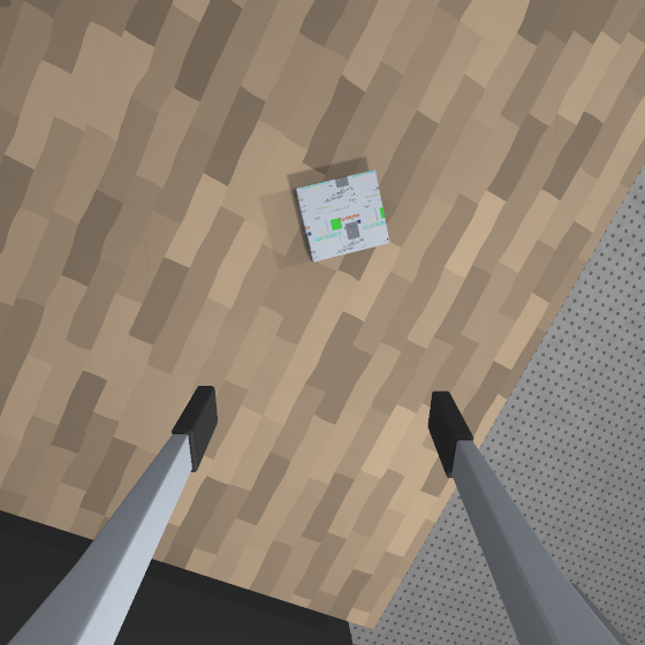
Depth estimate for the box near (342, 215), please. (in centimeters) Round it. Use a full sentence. The camera depth at the box near (342, 215) is 40cm.
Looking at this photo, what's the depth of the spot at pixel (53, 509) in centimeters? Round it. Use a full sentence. From the viewpoint of this photo, the spot at pixel (53, 509) is 45cm away.
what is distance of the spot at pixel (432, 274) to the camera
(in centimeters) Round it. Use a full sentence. The z-distance from the camera to the spot at pixel (432, 274) is 45cm.
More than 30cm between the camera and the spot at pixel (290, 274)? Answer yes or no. yes
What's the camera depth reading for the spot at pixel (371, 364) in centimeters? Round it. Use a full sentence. The range from the camera to the spot at pixel (371, 364) is 46cm.
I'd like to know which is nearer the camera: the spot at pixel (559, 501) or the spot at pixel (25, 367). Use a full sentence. Between the spot at pixel (559, 501) and the spot at pixel (25, 367), the one that comes first in depth is the spot at pixel (25, 367).
